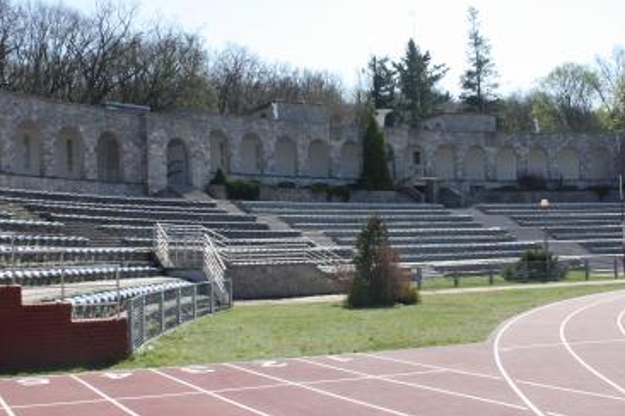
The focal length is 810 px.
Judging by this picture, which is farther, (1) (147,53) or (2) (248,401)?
(1) (147,53)

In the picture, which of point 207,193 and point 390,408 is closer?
point 390,408

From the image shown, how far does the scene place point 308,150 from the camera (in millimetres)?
53592

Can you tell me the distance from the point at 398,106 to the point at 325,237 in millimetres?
41875

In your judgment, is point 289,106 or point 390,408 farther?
point 289,106

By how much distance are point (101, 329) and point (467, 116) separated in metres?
53.2

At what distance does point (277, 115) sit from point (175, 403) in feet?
150

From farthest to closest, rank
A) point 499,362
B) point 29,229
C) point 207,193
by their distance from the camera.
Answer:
1. point 207,193
2. point 29,229
3. point 499,362

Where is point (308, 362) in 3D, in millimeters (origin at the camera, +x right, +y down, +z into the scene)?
(-78, 2693, 14102)

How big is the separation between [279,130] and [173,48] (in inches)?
660

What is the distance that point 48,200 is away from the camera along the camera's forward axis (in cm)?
3211

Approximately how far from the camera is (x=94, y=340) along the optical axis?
14.0 m

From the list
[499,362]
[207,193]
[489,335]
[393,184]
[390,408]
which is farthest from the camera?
[393,184]

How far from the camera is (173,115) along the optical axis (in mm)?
44901

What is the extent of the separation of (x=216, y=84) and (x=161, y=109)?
36.7 feet

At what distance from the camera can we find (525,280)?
34.2m

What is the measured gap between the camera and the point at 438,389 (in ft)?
37.4

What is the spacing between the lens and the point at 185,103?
6328 centimetres

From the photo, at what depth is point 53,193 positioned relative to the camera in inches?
1324

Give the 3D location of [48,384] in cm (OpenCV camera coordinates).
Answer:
(-399, 267, 1206)

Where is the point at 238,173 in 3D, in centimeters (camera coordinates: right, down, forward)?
(-454, -213, 4927)

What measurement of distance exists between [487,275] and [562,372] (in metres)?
24.1

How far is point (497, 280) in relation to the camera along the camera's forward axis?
34.9m
